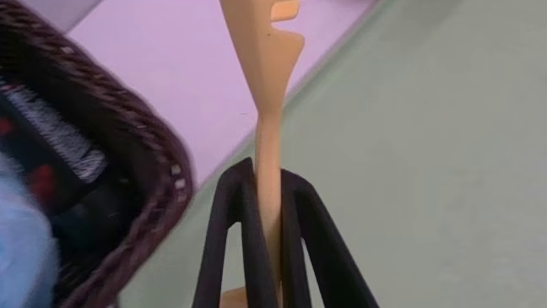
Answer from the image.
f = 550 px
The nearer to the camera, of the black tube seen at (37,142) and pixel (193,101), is the black tube seen at (37,142).
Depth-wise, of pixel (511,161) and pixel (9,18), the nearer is pixel (9,18).
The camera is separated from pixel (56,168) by 28.1 centimetres.
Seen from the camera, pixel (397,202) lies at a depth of 35.1 centimetres.
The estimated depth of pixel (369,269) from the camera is 33.5 centimetres.
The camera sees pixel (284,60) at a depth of 12.0 centimetres.
